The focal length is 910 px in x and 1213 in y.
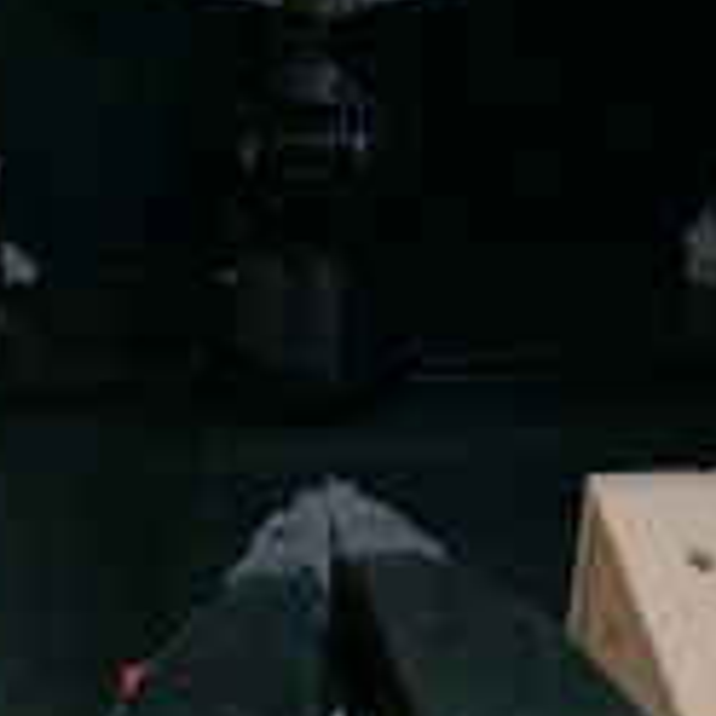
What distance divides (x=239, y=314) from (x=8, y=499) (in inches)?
8.67

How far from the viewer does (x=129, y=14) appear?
74.9 cm

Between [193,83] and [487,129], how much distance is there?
0.27 meters

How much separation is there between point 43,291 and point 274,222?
0.745 feet

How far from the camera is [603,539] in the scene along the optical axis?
0.44 meters

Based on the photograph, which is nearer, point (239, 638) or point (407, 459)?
point (239, 638)

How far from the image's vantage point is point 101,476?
0.71 meters

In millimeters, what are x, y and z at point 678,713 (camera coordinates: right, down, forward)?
(123, 103, 355)

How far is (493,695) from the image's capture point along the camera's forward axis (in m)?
0.09

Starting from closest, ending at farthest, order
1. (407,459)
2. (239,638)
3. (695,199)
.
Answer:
1. (239,638)
2. (407,459)
3. (695,199)

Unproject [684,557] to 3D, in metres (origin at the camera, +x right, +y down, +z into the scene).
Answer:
(0.146, 0.068, 0.416)

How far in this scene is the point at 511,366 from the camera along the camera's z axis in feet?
2.65

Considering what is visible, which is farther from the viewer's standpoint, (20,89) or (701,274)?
(701,274)

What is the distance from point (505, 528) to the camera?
661 millimetres

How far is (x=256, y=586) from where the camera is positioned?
0.11 meters

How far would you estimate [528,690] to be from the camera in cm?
8.5

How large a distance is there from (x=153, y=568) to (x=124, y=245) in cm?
27.1

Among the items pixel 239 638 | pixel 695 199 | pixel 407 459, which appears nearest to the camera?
pixel 239 638

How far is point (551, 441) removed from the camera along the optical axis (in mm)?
755

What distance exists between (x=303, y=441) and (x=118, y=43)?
0.963 ft

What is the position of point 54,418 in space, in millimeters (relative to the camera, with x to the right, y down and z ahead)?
(-268, 40, 783)

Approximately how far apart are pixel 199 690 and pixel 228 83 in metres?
0.73

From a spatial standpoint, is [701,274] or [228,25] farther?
[701,274]
